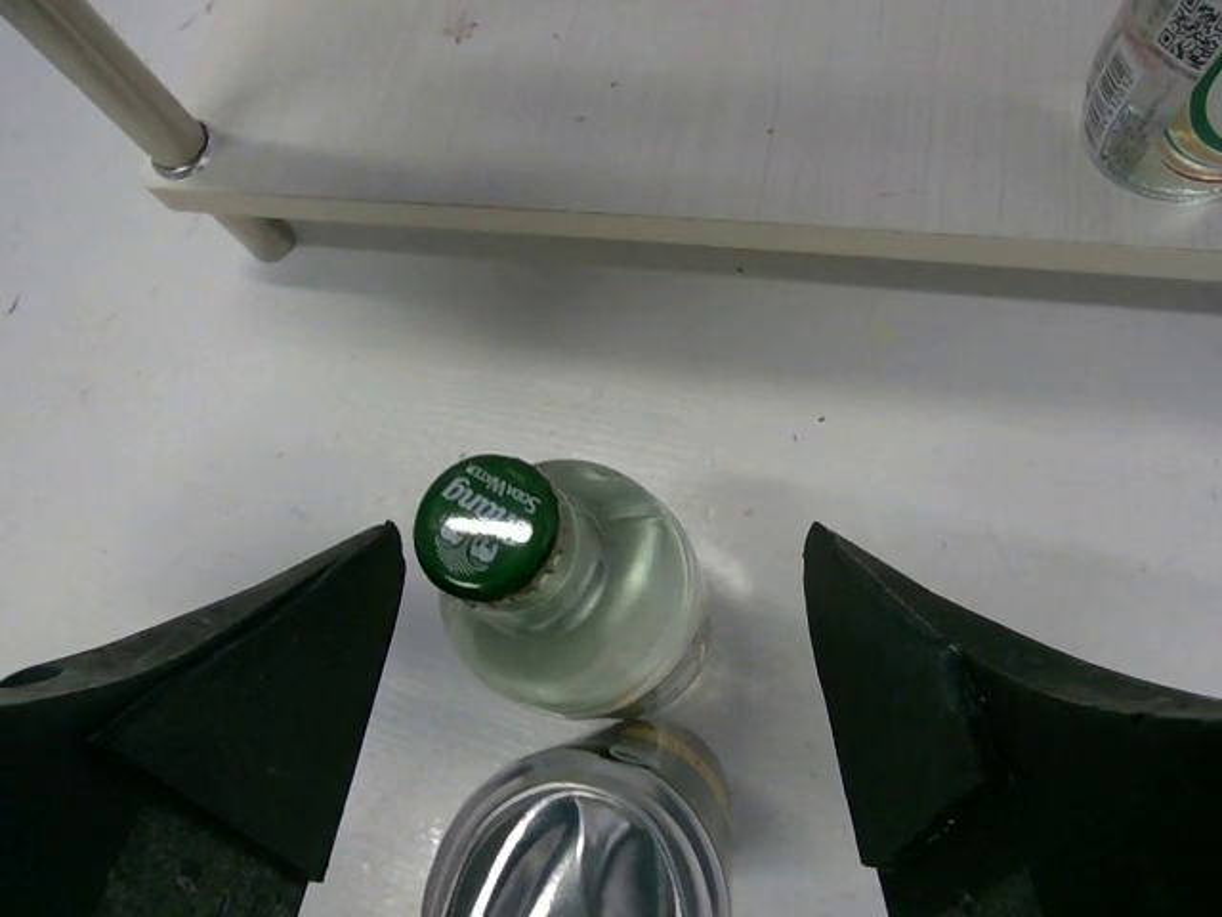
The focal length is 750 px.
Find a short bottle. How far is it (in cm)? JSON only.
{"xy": [562, 568], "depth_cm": 13.8}
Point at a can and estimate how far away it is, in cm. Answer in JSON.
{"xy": [608, 822], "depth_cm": 12.9}
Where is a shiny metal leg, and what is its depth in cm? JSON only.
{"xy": [111, 77], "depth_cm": 27.5}
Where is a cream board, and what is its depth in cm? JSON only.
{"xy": [898, 128], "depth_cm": 26.5}
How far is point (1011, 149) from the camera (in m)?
0.255
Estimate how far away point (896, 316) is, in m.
0.311
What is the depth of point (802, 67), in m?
0.281
